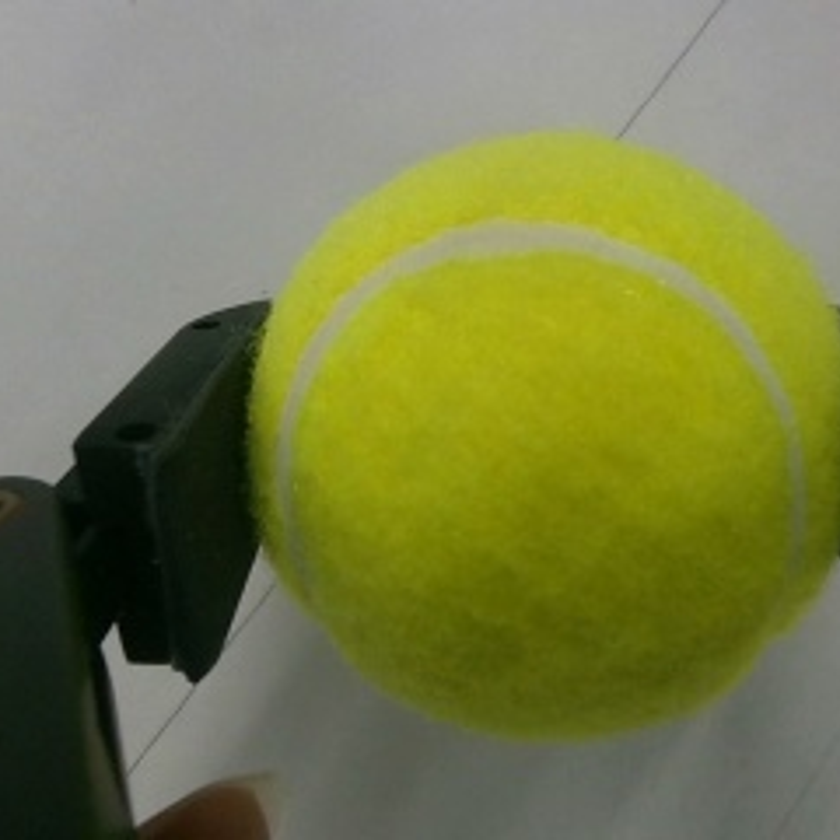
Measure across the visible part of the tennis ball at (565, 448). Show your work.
Actual size ≈ 6.6 cm
Endpoints: (338, 221), (761, 644)
Apparent size = sqrt((761 - 338)^2 + (644 - 221)^2) = 598 px
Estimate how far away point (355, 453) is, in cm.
7.7
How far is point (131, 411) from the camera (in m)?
0.08
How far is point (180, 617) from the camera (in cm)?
8.0
